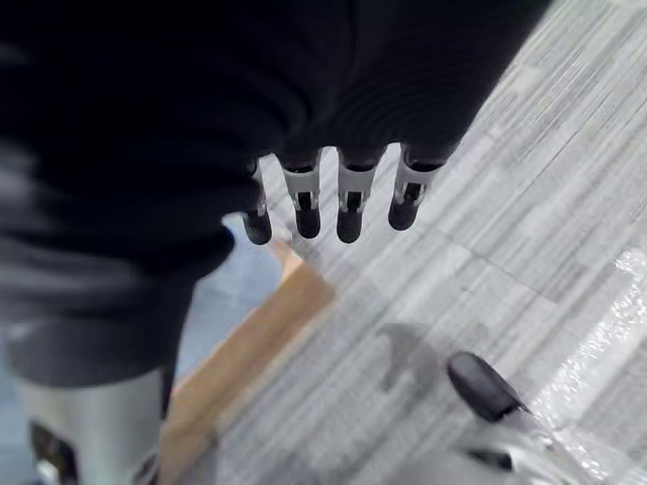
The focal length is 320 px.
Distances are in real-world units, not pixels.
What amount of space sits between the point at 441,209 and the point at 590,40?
46.1cm

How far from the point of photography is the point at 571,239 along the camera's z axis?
1.736 ft

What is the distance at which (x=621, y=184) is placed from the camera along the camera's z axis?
52.9 centimetres

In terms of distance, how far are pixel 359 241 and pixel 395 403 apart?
0.313 m

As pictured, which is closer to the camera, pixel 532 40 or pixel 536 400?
pixel 536 400

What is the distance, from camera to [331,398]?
58.8 cm

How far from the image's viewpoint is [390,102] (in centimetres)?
7.5

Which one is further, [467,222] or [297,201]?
[467,222]

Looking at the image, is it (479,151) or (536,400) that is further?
(479,151)

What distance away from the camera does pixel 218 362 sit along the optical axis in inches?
21.16

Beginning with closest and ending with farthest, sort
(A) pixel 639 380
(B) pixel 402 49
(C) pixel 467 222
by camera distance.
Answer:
(B) pixel 402 49 < (A) pixel 639 380 < (C) pixel 467 222

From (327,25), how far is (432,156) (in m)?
0.061

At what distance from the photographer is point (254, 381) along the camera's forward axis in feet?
2.129

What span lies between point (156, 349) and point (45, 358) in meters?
0.019

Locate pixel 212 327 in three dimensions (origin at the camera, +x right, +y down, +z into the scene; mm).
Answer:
(-137, 103, 466)

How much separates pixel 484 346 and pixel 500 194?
28.1 cm

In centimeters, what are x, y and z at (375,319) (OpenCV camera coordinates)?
(13.0, 11.9, 60.9)

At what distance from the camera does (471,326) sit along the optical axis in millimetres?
545

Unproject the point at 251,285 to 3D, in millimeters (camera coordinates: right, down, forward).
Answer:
(-80, 41, 459)

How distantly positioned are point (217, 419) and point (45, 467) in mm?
645

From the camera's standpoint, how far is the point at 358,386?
579 millimetres

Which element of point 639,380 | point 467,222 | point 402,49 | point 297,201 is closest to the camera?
point 402,49

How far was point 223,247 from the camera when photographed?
0.077 m
